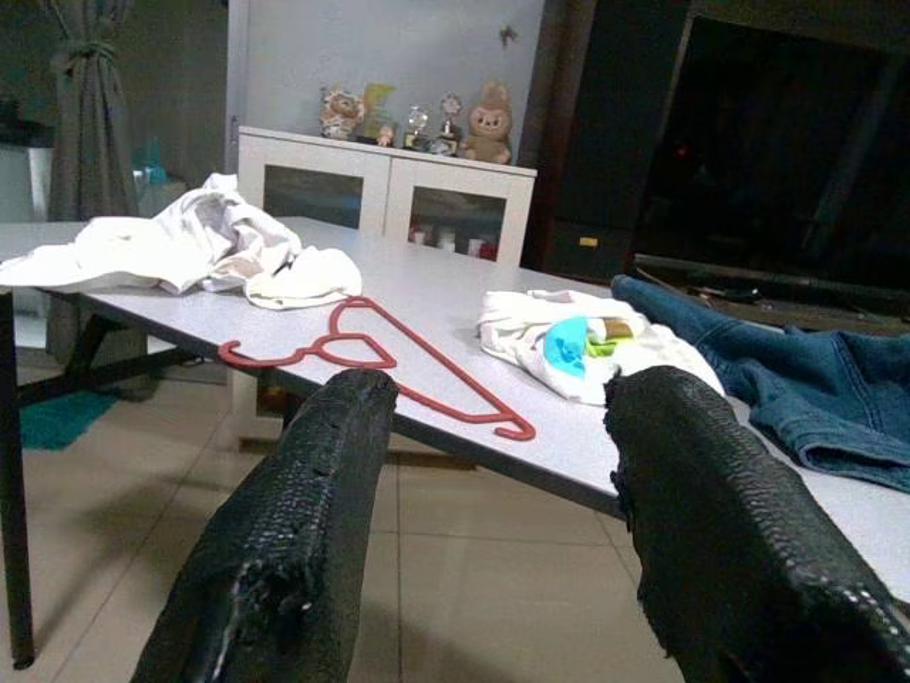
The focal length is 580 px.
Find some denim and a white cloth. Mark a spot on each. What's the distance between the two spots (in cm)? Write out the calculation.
Denim: pixel (826, 392), depth ≈ 56.3 cm
White cloth: pixel (516, 320), depth ≈ 60.3 cm
Offset across the image ≈ 30.9 cm
Depth offset = 60.3 - 56.3 = 4.0 cm
Distance = √(offset across the image² + depth offset²) = √(30.9² + 4.0²) = 31.2 cm
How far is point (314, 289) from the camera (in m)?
0.688
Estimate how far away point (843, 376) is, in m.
0.561
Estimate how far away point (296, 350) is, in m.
0.512
